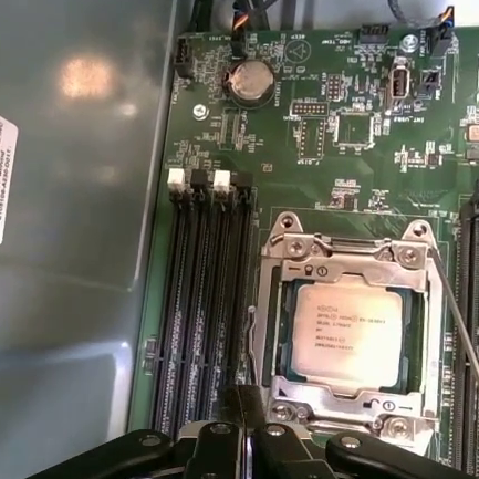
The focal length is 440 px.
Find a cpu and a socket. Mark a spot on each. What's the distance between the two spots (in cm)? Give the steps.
Cpu: pixel (345, 335), depth ≈ 17.8 cm
Socket: pixel (293, 329), depth ≈ 18.3 cm
Difference in the image plane ≈ 2.0 cm
Depth difference = 18.3 − 17.8 = 0.5 cm
Straight-line distance = √(difference in the image plane² + depth difference²) = √(2.0² + 0.5²) = 2.1 cm
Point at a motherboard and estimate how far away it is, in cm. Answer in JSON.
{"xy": [349, 118], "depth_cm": 19.8}
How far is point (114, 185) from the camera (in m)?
0.170
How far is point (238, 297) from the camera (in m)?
0.194
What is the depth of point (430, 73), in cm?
18.6
